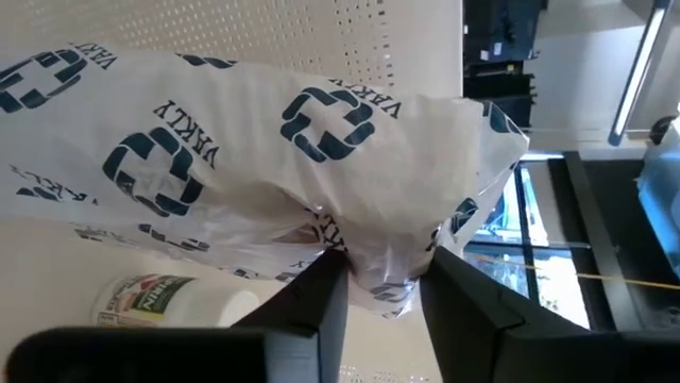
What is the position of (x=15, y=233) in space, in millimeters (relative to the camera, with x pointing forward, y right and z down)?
(182, -175, 21)

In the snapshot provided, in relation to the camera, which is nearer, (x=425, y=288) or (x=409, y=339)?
(x=425, y=288)

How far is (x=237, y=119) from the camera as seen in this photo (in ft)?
0.283

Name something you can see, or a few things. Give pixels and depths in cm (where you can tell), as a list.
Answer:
- packet (378, 279): 9.1 cm
- perforated wall (319, 31)
- white labelled bottle (160, 300)

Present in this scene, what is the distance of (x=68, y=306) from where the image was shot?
208 mm

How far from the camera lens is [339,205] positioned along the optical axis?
8.0cm

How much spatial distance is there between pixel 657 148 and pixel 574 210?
79.3cm

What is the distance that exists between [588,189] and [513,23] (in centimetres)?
181.0

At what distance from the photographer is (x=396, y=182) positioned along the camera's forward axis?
0.082 m

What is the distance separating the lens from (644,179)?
297.5cm

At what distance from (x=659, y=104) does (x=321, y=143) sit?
3.826 metres

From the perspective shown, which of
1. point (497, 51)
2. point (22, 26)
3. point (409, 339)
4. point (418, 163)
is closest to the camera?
point (418, 163)

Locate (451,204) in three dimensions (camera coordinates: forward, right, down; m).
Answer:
(0.081, 0.025, 0.002)

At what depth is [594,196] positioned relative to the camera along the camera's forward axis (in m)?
3.194

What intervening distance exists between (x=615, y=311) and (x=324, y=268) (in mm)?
3424

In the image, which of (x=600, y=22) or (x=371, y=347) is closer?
(x=371, y=347)

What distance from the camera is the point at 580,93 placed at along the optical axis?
3.105 meters

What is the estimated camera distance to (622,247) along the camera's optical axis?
287.4cm
